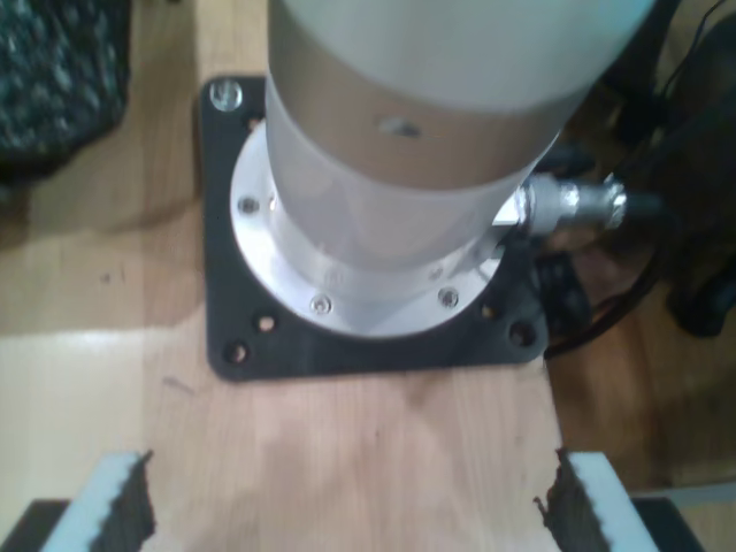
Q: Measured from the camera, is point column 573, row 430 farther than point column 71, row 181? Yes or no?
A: Yes.
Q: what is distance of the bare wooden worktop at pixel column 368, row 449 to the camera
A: Roughly 0.284 metres.
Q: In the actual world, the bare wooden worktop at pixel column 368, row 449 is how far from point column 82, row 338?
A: Roughly 0.123 metres.
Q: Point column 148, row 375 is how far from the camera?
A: Roughly 0.281 metres.
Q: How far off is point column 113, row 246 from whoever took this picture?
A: Roughly 0.298 metres.
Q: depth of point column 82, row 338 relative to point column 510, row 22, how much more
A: Roughly 0.146 metres.
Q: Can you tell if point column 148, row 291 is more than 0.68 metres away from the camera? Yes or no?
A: No.
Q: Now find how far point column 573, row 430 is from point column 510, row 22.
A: Roughly 1.089 metres.
